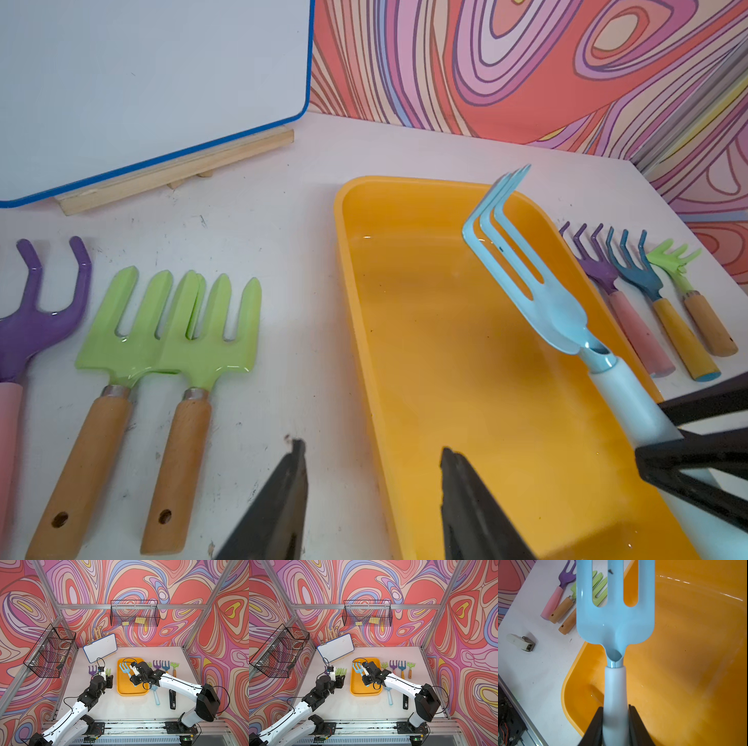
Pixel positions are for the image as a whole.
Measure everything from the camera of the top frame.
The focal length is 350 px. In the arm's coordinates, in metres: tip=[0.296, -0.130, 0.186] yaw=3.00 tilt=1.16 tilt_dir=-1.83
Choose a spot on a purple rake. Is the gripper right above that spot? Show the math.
Purple rake: pixel (21, 317)
Going straight down, the gripper lands at: (298, 530)
Offset right in the image ~ -0.214 m
Offset up in the image ~ 0.115 m
Image right, in the arm's axes = (cos(yaw), sin(yaw)) = (cos(3.00), sin(3.00)) = (-0.990, 0.141)
Image up, in the arm's axes = (-sin(yaw), cos(yaw)) = (-0.141, -0.990)
Move = offset right * image right + offset up * image up = -0.214 * (-0.990, 0.141) + 0.115 * (-0.141, -0.990) = (0.196, -0.144) m
Goal = tip + move = (0.296, -0.130) + (0.196, -0.144) = (0.492, -0.274) m
Length of the move = sqrt(0.196**2 + (-0.144)**2) = 0.243 m
Lined up (within 0.02 m)? 0.243 >= 0.02, so no
